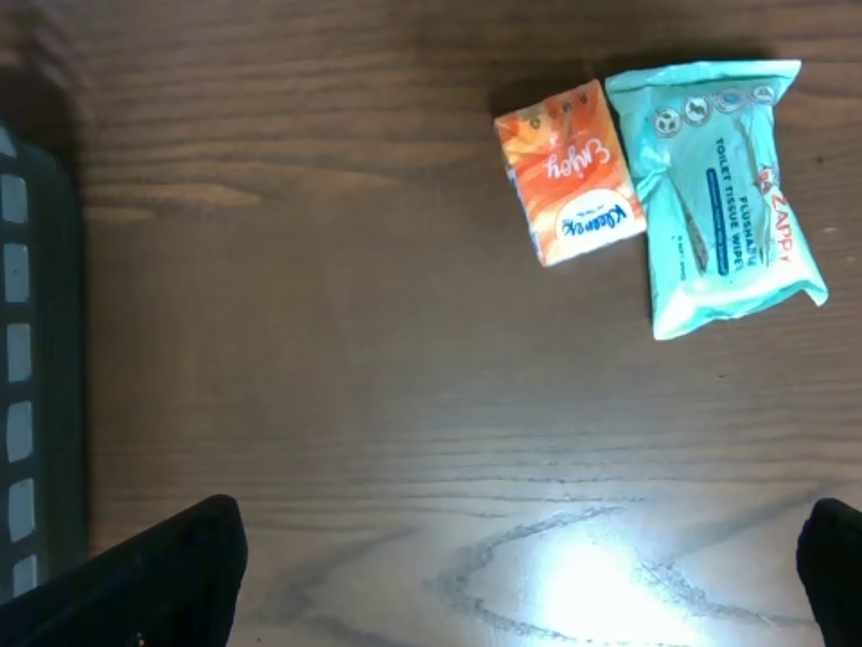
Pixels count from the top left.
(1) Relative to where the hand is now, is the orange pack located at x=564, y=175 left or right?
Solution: right
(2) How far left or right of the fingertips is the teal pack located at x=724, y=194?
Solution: 9.1cm to the right
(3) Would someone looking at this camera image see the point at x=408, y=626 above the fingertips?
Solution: no
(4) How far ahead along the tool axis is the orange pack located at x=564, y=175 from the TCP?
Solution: around 20.3cm
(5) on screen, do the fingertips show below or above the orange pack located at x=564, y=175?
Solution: below
